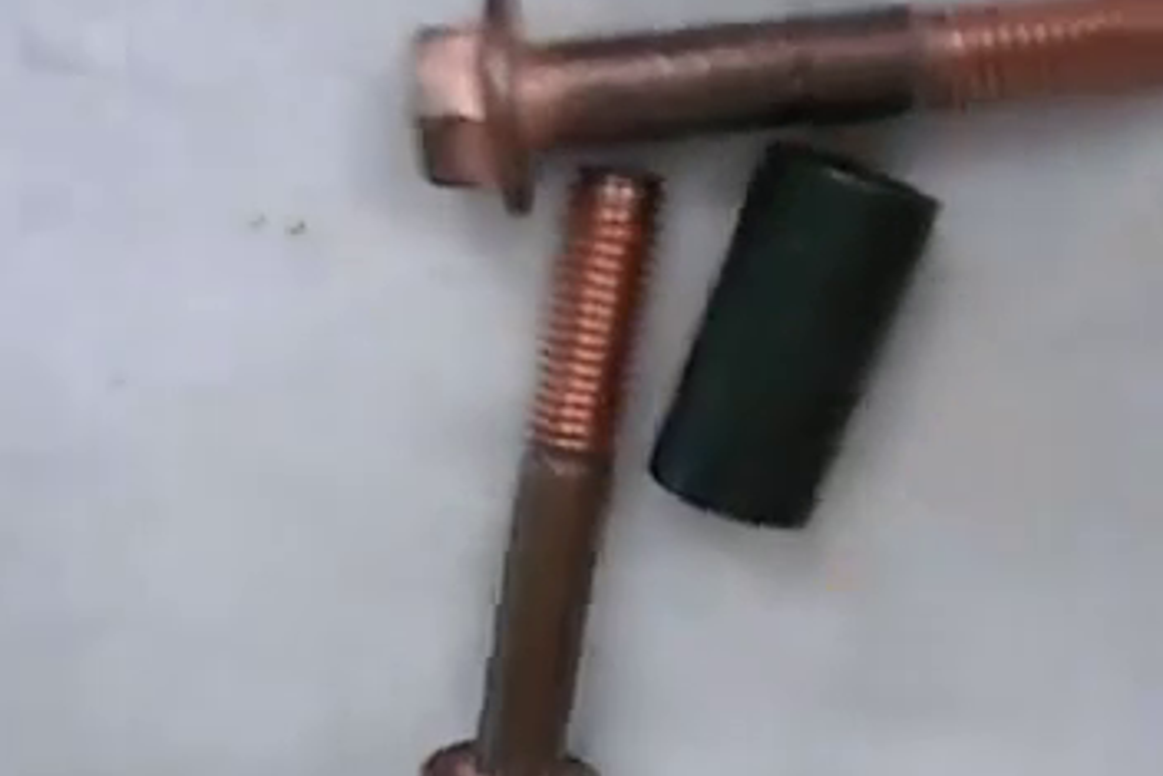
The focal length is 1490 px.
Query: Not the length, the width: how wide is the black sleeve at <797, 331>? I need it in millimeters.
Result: I'd estimate 20 millimeters.
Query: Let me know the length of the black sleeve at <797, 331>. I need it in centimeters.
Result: Approximately 4.1 centimeters.
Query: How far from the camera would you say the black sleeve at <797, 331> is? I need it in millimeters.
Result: Maybe 161 millimeters.
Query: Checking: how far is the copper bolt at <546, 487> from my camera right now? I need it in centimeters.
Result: The depth is 17.3 centimeters.
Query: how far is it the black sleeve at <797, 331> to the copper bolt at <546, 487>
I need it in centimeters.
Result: Approximately 3.5 centimeters.
